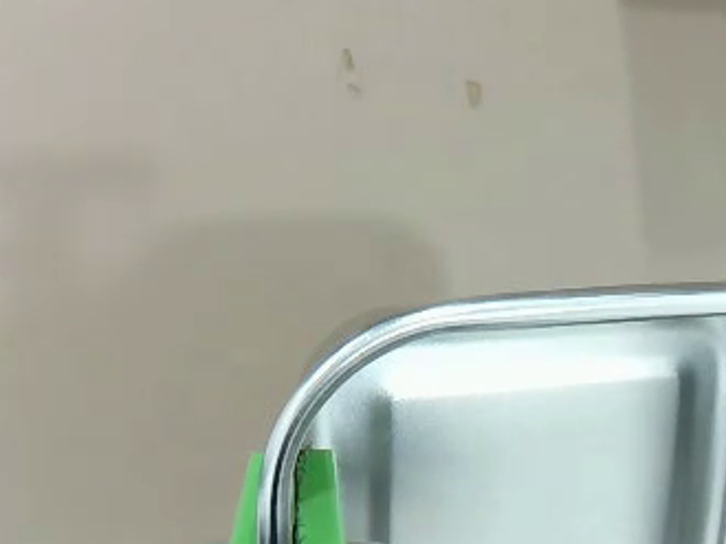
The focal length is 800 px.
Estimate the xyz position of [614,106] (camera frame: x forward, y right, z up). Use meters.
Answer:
(0.360, 0.119, 0.078)

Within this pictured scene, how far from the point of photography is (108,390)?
0.339m

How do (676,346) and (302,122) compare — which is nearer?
(676,346)

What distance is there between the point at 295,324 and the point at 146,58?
0.442ft

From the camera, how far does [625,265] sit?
36.4cm

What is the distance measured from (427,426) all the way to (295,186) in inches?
6.25

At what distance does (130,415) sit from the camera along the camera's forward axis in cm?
34.0

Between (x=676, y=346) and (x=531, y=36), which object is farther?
(x=531, y=36)

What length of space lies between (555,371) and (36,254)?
23.1 centimetres

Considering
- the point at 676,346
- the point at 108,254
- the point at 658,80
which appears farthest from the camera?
the point at 658,80

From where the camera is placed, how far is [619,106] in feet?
1.180

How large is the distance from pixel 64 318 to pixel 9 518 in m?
0.101

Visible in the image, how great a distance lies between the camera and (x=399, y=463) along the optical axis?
214mm

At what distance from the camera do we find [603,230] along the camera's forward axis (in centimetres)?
36.2

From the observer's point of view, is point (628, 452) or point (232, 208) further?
point (232, 208)

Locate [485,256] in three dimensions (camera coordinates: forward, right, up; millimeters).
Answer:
(356, 55, 7)

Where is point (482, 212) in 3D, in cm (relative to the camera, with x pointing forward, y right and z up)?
(35.5, 5.4, 2.7)

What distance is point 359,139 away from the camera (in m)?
0.346

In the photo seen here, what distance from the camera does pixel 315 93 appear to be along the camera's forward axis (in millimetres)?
343

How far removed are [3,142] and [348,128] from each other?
15.4 cm

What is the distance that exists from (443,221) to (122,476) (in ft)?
0.606

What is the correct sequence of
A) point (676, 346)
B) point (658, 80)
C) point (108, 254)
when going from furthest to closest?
point (658, 80)
point (108, 254)
point (676, 346)

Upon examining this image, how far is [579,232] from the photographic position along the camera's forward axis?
0.360 metres
